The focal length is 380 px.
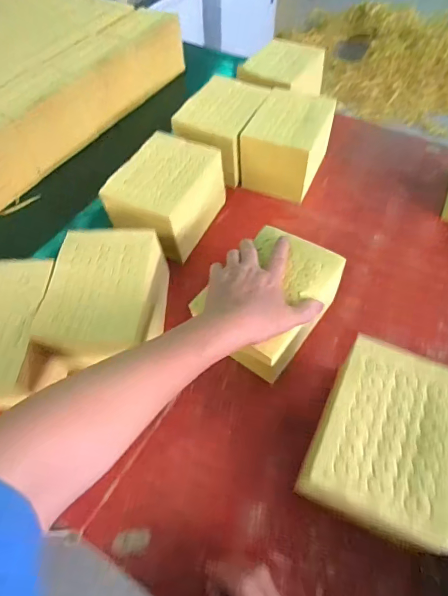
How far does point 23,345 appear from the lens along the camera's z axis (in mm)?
412

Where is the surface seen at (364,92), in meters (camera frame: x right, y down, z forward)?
(0.874, -1.278, 2.368)

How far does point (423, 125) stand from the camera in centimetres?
227.4

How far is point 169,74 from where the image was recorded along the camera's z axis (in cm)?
87.4

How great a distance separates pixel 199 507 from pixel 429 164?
2.389 ft

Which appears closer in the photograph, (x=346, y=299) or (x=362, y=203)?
(x=346, y=299)

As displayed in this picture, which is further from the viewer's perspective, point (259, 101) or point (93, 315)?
point (259, 101)

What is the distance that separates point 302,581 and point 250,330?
0.252m

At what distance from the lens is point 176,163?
582 millimetres

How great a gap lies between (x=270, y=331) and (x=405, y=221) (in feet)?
1.334

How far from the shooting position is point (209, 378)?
496 millimetres

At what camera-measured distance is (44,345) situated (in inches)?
16.22

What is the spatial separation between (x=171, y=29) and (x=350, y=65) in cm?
206.5

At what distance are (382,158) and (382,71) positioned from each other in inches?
82.47

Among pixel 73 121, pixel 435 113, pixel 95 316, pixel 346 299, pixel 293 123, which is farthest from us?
pixel 435 113

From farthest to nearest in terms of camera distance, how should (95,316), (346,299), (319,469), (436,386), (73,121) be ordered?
(73,121) → (346,299) → (95,316) → (436,386) → (319,469)

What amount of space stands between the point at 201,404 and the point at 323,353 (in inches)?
6.89

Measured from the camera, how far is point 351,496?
324 millimetres

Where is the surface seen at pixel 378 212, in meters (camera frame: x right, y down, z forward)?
(0.273, -0.150, 0.672)

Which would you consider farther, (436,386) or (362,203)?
(362,203)

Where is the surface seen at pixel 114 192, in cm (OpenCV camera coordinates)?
(-15.8, -15.2, 54.8)

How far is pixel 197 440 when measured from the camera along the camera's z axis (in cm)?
45.6

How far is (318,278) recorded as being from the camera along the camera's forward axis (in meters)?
0.451
